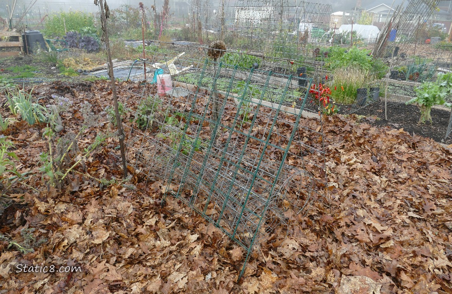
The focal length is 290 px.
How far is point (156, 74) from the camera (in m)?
5.902
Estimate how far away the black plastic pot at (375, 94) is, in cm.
770.7
